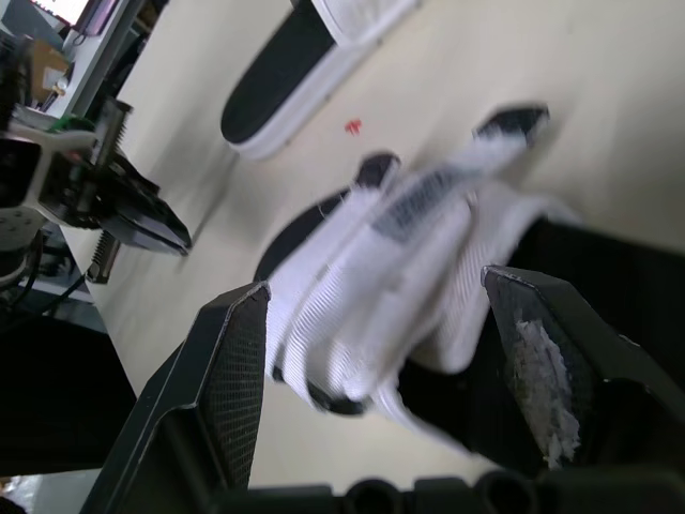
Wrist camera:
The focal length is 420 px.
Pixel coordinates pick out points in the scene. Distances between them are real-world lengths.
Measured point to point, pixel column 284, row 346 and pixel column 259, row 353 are 4.4cm apart.
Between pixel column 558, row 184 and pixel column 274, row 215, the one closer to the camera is pixel column 558, row 184.
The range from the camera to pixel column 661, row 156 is 14.0cm.
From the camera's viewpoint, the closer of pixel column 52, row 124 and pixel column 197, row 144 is pixel column 52, row 124.
